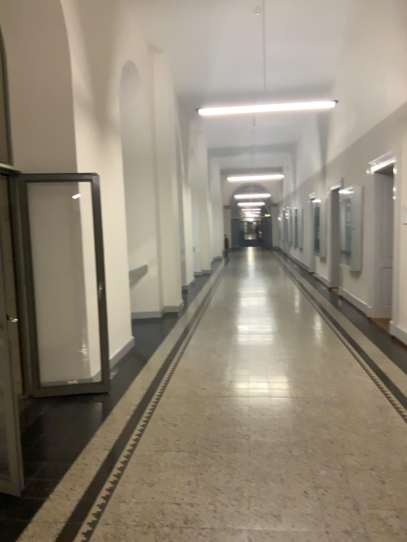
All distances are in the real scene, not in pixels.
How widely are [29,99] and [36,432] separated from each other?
2949mm

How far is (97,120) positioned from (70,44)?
747mm

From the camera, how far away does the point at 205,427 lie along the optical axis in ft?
11.5

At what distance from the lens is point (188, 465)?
2955 millimetres

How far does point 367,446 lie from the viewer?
313 cm

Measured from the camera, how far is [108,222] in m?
5.00

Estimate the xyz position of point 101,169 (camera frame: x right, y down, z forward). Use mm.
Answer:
(-1090, -1035, 4867)

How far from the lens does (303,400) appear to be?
3967 mm

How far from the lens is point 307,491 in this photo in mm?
2635

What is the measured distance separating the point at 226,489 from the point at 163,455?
0.59 meters

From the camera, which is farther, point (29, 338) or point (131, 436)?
point (29, 338)

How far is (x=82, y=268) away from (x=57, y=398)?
4.02ft

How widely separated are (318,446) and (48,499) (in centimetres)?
178

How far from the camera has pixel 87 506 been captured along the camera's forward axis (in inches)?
102

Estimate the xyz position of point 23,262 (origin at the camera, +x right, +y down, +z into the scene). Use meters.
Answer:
(-1.68, -0.02, 4.22)

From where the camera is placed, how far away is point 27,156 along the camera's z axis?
425 cm

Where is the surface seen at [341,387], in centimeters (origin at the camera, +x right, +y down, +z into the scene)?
(130, 115, 422)

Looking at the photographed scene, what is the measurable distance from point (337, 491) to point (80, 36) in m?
4.51

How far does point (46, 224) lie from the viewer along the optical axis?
4336 mm
